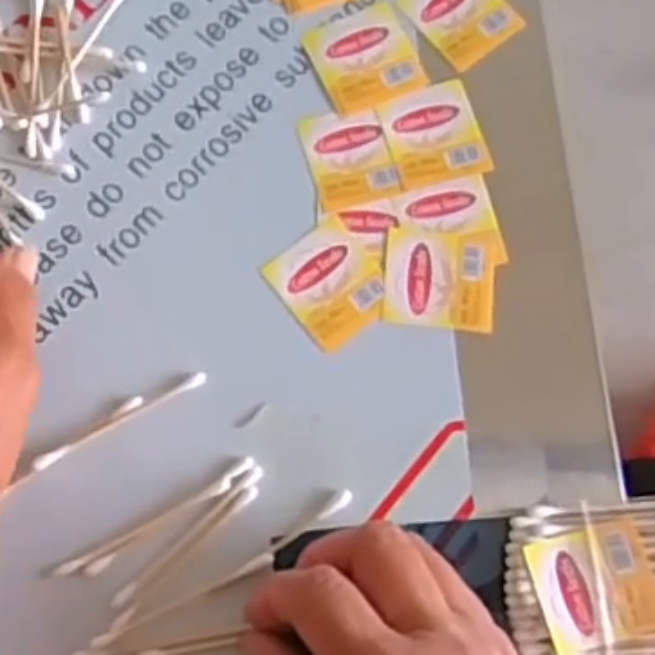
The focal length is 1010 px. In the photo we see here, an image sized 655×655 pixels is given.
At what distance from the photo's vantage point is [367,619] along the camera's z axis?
12.68 inches

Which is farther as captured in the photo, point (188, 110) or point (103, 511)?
point (188, 110)

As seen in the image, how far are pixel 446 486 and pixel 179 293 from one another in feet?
0.42

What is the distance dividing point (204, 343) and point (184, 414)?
0.03 metres

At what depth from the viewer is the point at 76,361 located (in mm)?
384

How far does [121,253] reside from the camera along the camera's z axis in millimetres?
398

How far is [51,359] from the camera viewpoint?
38.4cm

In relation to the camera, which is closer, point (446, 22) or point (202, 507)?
point (202, 507)

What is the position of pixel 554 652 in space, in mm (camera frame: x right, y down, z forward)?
(79, 114, 368)

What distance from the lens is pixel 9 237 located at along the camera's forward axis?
1.289 feet

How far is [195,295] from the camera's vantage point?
0.40 meters

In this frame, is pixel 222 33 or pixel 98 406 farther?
pixel 222 33

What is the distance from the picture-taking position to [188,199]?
40.6 centimetres

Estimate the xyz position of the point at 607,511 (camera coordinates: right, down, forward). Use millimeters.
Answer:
(102, 67, 381)

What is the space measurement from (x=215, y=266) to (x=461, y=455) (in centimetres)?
12.0

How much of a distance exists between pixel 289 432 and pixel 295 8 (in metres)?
0.18

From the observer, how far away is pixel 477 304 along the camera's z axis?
40.3cm

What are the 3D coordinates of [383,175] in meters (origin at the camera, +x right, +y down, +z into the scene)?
(0.023, -0.063, 0.413)

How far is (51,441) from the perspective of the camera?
14.66 inches

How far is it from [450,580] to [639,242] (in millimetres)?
632

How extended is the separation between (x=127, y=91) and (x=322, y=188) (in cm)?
9.2
